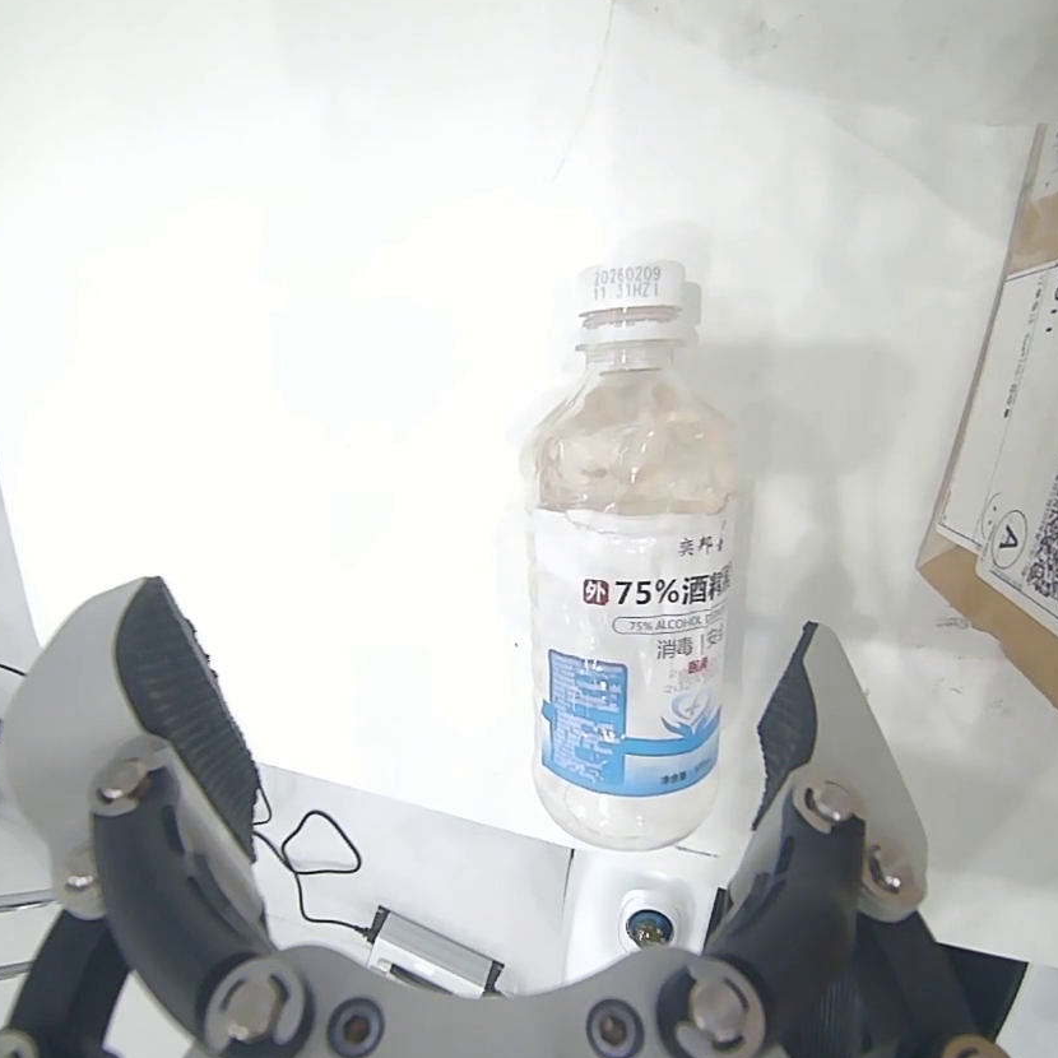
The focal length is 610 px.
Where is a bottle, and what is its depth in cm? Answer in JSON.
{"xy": [630, 474], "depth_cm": 15.7}
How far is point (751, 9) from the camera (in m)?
0.159
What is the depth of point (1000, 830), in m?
0.233
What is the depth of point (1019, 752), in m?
0.219
